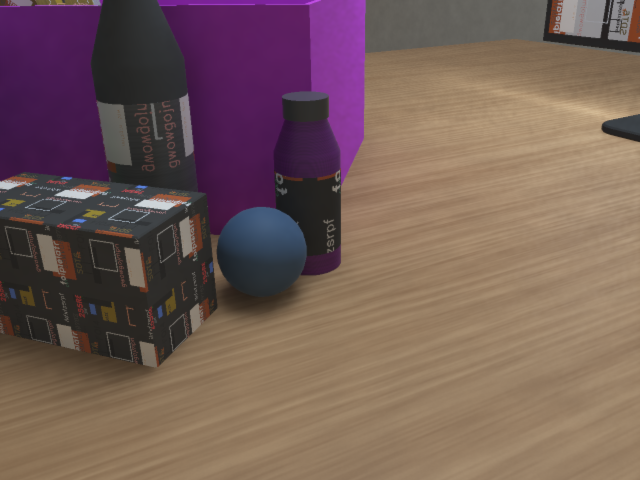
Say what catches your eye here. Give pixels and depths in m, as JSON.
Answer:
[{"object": "box", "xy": [104, 265], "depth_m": 0.318}]

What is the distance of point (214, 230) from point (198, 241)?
0.138 meters

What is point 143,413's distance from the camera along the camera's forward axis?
0.302 metres

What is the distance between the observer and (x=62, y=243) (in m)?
0.323

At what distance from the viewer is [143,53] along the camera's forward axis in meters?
0.391

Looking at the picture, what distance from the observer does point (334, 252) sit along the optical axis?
1.417 feet

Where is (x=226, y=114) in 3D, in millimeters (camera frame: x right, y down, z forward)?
(-67, -90, 454)

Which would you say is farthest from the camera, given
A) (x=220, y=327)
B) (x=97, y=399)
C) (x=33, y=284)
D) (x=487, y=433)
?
(x=220, y=327)

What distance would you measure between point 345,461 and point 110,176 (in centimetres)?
26.3

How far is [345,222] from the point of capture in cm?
51.5

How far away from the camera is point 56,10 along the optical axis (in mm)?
446

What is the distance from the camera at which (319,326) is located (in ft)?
1.216

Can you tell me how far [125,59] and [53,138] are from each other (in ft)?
0.445

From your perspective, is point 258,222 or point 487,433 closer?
point 487,433

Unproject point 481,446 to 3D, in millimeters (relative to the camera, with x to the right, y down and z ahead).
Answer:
(71, 91, 278)

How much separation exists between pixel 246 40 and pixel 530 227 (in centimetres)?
26.0

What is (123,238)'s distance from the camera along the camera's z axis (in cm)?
30.7
